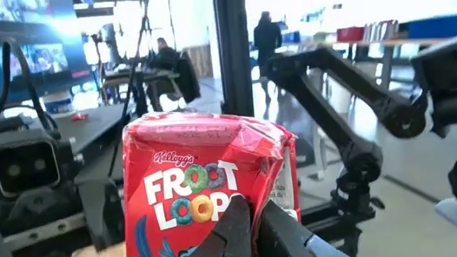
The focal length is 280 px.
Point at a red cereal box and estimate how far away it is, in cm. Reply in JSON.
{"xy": [202, 157], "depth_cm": 11.1}
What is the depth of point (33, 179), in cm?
23.9
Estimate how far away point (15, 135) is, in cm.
23.4
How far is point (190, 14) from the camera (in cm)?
383.2
